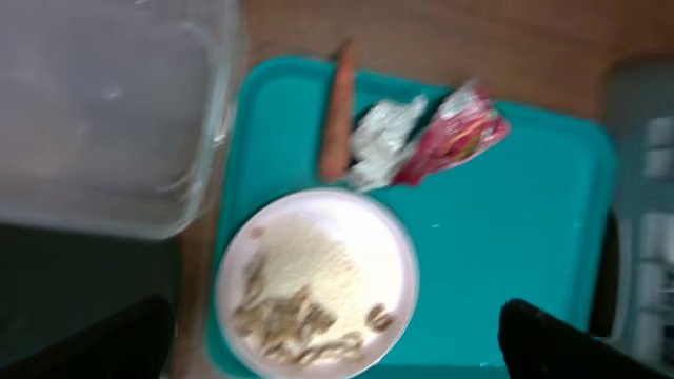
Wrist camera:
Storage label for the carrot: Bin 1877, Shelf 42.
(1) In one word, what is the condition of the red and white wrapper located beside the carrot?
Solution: Crumpled
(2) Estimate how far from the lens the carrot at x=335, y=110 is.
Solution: 30.0cm, roughly.
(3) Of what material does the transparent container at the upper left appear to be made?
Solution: The transparent container appears to be made of plastic.
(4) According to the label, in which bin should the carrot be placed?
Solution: Bin 1877
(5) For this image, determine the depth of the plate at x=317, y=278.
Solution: Estimated at 32.4cm.
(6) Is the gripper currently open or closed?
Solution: The gripper is open.
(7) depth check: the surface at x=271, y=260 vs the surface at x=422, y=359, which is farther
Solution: The surface at x=422, y=359 is deeper.
